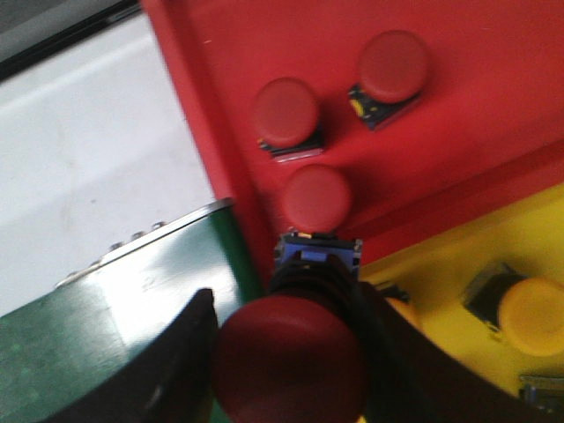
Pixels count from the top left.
Input: In a horizontally flipped copy of this photo, which side would the red button near 394,59 be on compared with the yellow button near 531,307, right or left?
Output: right
Input: After releasing the red button near 394,59, which way in the camera image should the wrist move to get to the yellow button near 531,307, left or right?
Output: right
Input: If this image were split down the middle into two tiles, which tile would lack the part of the red plastic tray near 478,145, right or left?
Output: left
Input: Would the red plastic tray near 478,145 be cut away before the middle if you cropped the photo bit by bit from its left side?
Output: no
